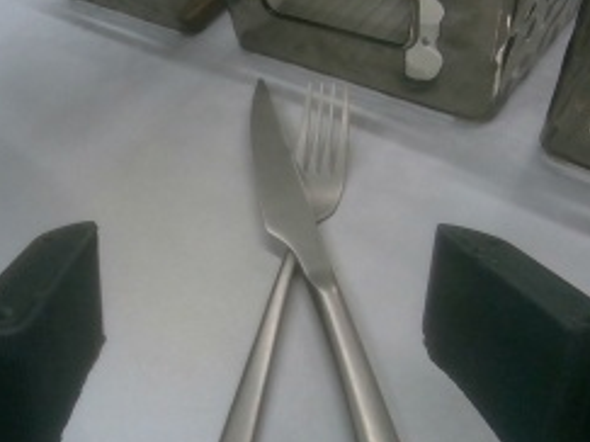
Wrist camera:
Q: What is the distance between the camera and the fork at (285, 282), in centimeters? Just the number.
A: 20.5
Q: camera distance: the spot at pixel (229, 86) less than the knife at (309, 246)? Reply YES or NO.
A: NO
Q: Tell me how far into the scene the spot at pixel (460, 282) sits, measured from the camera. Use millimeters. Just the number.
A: 94
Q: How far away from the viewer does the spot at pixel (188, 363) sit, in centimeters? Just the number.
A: 19.6
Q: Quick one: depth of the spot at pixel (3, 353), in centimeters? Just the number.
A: 6.1
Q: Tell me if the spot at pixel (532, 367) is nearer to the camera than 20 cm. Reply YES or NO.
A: YES
